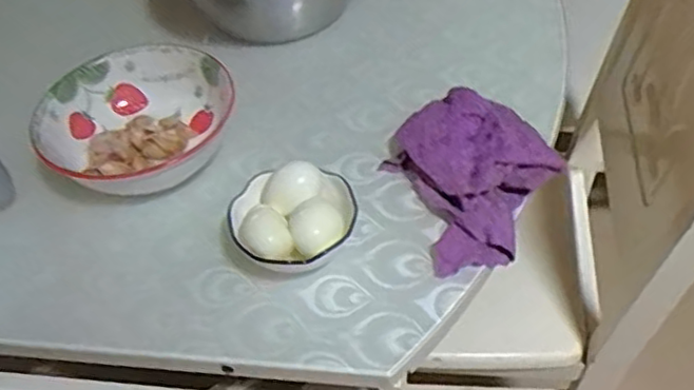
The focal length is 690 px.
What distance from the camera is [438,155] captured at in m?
0.591

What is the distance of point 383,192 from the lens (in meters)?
0.612

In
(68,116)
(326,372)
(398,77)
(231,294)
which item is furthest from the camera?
(398,77)

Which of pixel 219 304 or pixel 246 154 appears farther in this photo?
pixel 246 154

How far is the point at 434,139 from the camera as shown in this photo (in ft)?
1.995

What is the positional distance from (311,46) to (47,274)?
0.377 meters

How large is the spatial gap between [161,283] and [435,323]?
0.743 ft

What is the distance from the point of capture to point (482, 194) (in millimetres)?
568

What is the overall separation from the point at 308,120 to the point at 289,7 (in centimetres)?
13.2

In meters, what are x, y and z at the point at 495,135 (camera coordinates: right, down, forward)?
(0.131, -0.052, 0.604)

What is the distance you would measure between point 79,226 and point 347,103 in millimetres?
282

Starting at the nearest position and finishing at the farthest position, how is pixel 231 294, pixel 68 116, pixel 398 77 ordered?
pixel 231 294 → pixel 68 116 → pixel 398 77

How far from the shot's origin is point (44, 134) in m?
0.614

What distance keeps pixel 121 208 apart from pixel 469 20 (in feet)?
1.416

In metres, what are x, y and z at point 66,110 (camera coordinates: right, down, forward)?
(-0.263, -0.080, 0.645)

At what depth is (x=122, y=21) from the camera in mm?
1030

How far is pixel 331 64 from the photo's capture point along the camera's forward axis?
74.8 centimetres

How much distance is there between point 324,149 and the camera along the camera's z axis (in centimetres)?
65.6

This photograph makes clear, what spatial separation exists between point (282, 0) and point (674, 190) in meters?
0.449

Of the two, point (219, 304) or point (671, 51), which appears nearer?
point (219, 304)

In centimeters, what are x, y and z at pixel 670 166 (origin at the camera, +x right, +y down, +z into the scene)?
(33.7, -3.0, 71.4)

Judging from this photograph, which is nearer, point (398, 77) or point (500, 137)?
point (500, 137)

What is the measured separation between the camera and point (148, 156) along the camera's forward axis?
62.5 cm
